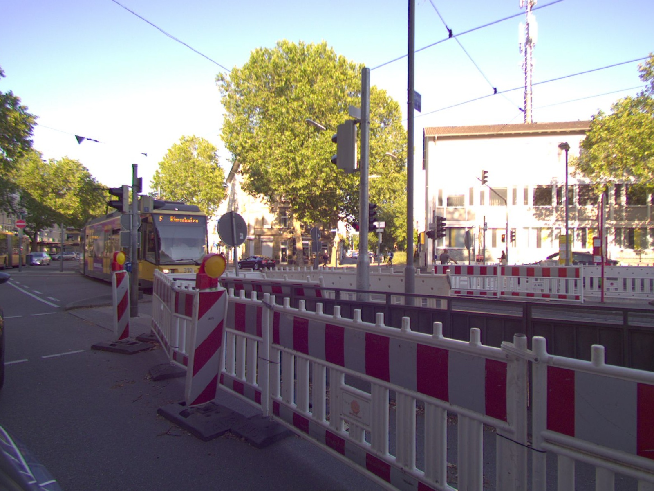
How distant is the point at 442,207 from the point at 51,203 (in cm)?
5738

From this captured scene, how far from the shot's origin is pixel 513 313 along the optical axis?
11.1m

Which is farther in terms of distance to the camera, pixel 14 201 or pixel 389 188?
pixel 14 201

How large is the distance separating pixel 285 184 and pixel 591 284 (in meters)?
27.1

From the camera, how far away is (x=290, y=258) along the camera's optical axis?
52965 mm

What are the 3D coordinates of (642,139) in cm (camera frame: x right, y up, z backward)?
(2182, 714, -2762)

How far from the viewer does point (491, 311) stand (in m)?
10.8

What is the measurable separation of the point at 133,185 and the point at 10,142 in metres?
35.6

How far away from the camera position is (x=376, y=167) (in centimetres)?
4465

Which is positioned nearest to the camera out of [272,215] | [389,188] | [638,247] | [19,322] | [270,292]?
[270,292]

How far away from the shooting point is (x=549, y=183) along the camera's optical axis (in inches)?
1405

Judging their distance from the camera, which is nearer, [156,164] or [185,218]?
[185,218]

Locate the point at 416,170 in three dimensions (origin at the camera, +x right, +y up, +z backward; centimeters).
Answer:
(100, 82, -454)

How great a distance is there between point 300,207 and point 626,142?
99.7 ft

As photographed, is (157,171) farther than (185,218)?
Yes

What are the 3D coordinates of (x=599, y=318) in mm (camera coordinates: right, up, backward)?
(6446, -1666, -9471)

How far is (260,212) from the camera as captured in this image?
53902mm

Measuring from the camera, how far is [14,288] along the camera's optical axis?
1723 cm

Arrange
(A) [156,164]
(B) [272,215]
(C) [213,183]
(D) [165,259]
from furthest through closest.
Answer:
(A) [156,164] > (C) [213,183] > (B) [272,215] > (D) [165,259]

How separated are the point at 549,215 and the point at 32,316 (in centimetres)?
3749

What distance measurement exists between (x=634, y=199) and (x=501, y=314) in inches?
1430

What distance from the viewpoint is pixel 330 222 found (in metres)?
49.9

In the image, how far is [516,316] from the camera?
9.75 m
